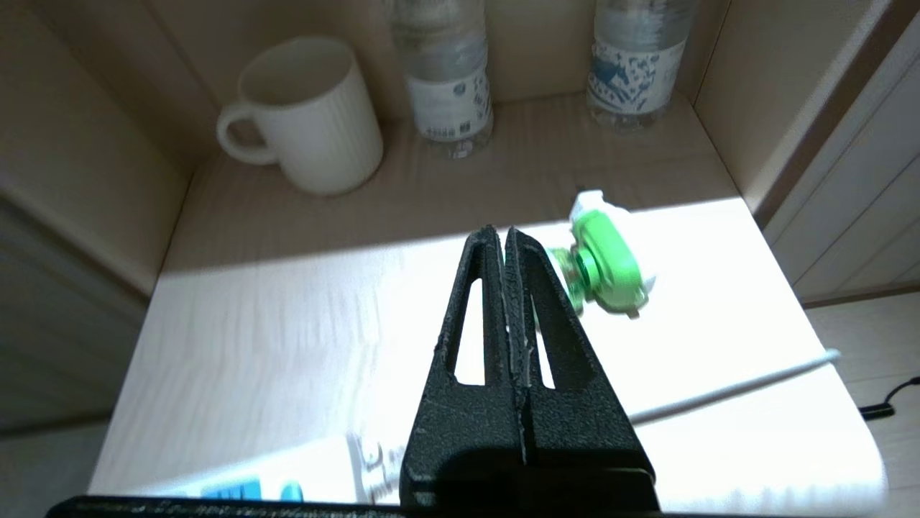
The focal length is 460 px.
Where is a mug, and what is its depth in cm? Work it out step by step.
Location: (302, 87)
Endpoints: (283, 172), (343, 42)
Span in the image = sqrt((343 - 283)**2 + (172 - 42)**2) = 143 px
True span ~ 11.7 cm
Distance = focal length * true span / span in the image = 460 * 11.7 / 143 = 37.6 cm
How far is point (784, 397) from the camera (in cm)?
28.1
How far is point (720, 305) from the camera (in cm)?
31.4
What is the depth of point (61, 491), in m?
1.018
